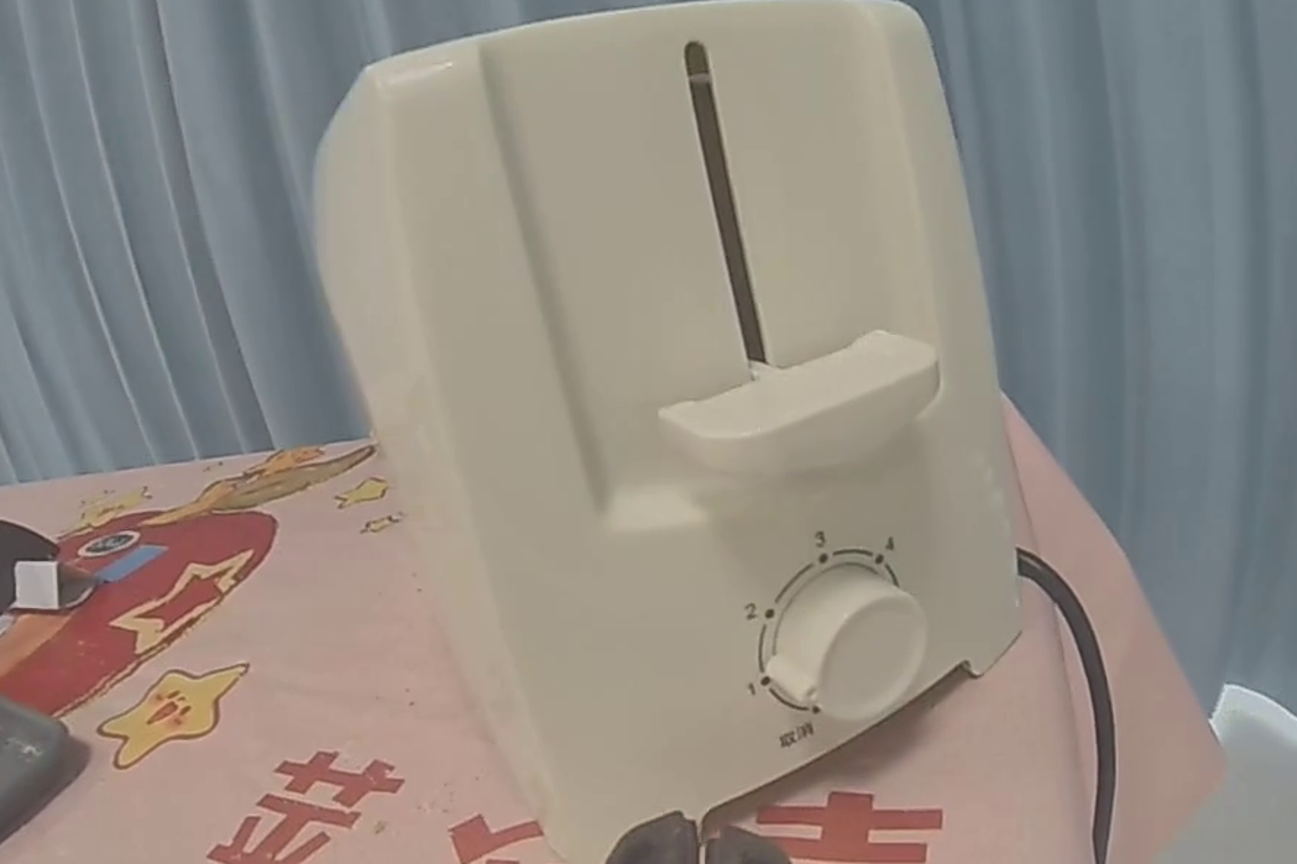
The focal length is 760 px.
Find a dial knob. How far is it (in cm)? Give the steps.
Pixel: (850, 633)
Endpoints: (821, 713), (875, 572)
Apparent size = √((875 − 821)² + (713 − 572)²) = 151 px
True size ≈ 2.8 cm
Distance = focal length × true size ÷ apparent size = 760 × 2.8 ÷ 151 = 14.1 cm
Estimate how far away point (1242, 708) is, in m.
0.987
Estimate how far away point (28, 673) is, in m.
0.273
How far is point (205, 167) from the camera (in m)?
1.008
